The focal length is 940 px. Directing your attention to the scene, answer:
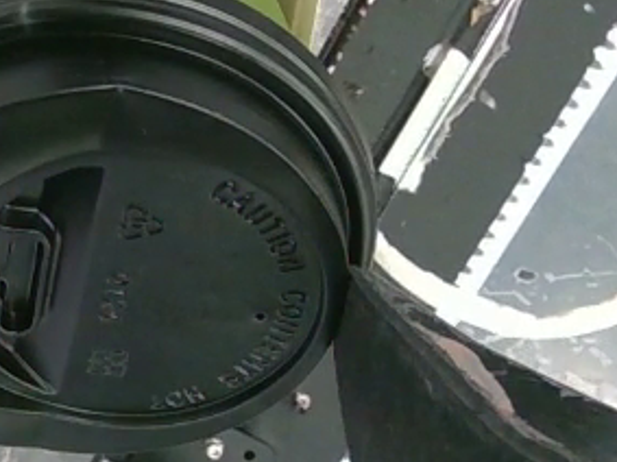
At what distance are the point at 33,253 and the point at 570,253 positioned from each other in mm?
430

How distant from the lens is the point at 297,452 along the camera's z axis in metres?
0.531

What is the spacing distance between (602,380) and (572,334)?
3.3cm

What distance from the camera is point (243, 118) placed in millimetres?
125

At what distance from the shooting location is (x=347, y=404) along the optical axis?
14.3cm

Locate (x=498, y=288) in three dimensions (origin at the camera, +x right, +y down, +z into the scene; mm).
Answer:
(94, 29, 525)

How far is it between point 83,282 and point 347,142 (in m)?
0.043

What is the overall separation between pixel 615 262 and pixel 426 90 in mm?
140

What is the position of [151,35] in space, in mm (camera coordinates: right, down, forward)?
(-21, -26, 123)

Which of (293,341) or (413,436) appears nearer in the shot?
(413,436)

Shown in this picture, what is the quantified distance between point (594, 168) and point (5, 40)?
1.427ft

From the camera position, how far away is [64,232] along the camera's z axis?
13.1cm

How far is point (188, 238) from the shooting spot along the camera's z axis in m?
0.134

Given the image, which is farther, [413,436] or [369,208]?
[369,208]

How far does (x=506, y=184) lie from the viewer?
508 millimetres

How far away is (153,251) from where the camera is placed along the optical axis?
135 millimetres

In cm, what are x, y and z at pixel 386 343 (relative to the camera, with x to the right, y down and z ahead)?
(0.9, 1.4, 12.2)

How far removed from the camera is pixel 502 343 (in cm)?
53.5

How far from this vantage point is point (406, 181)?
1.629 feet
